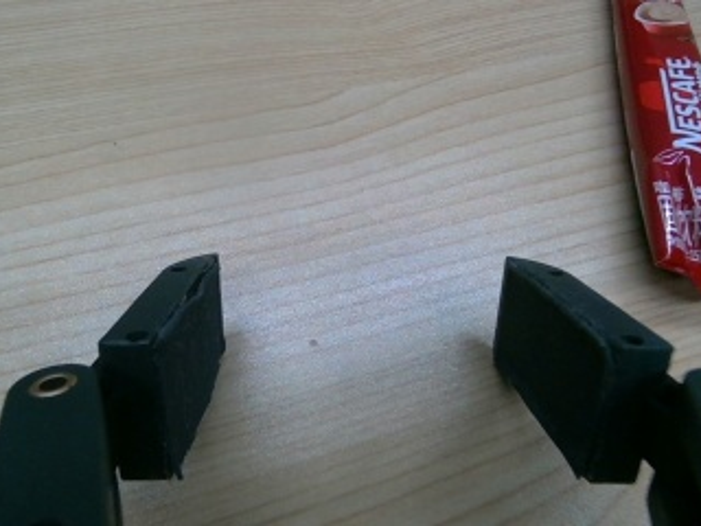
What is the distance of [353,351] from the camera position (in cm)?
11.1

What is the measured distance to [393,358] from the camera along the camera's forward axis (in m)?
0.111

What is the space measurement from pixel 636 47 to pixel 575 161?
4.6cm

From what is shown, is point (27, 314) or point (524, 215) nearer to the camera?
point (27, 314)

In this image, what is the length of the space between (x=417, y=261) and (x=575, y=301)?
50 millimetres

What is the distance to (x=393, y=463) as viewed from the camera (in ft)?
0.328

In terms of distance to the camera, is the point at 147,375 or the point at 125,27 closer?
the point at 147,375

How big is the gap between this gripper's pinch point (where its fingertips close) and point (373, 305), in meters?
0.006

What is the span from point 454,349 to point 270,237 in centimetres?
5.4

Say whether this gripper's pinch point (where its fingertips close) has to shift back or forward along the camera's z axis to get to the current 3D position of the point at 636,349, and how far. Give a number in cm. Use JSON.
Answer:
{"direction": "back", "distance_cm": 4.8}

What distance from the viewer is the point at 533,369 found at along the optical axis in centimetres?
8.6

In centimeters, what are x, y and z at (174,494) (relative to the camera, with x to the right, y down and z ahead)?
(-3.6, 4.7, 9.4)

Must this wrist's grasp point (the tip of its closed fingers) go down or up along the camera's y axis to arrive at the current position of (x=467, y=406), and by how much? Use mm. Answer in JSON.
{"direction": "down", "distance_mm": 24}

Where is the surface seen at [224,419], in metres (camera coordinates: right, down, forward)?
(-0.027, 0.034, 0.101)

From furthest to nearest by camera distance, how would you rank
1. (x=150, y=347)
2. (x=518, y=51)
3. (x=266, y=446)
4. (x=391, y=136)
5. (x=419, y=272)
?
(x=518, y=51), (x=391, y=136), (x=419, y=272), (x=266, y=446), (x=150, y=347)

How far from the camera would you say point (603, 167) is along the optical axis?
5.66 inches

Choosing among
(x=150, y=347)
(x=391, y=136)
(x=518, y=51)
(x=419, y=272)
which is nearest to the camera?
(x=150, y=347)

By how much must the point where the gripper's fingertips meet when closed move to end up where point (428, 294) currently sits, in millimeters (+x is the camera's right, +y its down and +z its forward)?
(18, 0, 6)

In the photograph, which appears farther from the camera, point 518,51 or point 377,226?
point 518,51

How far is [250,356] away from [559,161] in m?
0.105

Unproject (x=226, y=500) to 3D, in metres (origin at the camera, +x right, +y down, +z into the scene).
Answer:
(-0.025, 0.048, 0.094)

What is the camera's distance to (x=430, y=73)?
15.9 cm

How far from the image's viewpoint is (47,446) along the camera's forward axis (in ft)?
0.167

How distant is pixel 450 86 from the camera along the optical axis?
157 mm

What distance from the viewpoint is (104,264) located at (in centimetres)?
11.6

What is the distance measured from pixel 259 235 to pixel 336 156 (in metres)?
0.034

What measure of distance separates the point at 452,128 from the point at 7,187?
5.12 inches
